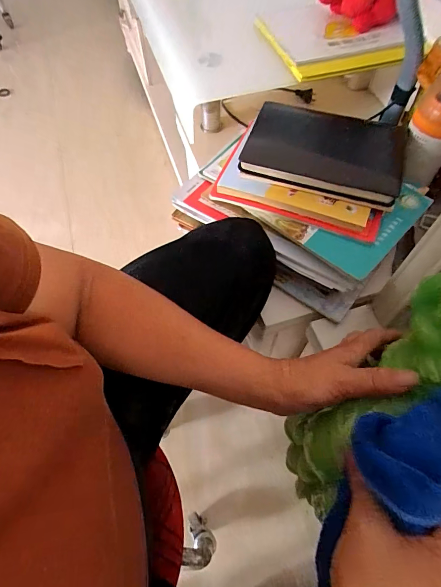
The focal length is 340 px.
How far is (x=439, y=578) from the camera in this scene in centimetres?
19.2

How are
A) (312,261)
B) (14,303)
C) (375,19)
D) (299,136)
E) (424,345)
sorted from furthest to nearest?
(375,19)
(299,136)
(312,261)
(424,345)
(14,303)

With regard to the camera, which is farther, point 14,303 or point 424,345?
point 424,345

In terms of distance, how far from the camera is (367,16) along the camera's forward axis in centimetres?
59.2

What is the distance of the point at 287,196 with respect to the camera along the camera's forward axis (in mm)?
468

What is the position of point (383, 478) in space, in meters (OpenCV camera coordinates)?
(0.103, 0.117, 0.218)

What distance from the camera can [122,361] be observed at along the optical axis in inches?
13.13

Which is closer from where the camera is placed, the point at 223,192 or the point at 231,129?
the point at 223,192

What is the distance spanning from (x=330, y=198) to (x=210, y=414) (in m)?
0.53

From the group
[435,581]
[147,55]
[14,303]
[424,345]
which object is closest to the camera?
[435,581]

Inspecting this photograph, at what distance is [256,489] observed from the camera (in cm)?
69.3

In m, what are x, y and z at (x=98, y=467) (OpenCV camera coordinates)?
(-0.090, 0.128, 0.253)

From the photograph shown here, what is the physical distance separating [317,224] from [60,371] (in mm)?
360

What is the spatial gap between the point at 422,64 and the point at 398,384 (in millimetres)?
483

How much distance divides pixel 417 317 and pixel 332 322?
0.636ft

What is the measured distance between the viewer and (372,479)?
0.22m

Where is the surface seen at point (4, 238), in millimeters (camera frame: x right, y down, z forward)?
(-157, -40, 250)

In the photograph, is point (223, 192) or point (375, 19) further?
point (375, 19)

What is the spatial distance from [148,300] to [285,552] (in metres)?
0.62

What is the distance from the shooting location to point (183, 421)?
757mm

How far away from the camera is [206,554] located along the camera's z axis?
0.50 metres

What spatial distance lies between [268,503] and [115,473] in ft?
1.72

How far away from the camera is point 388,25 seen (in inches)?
23.62
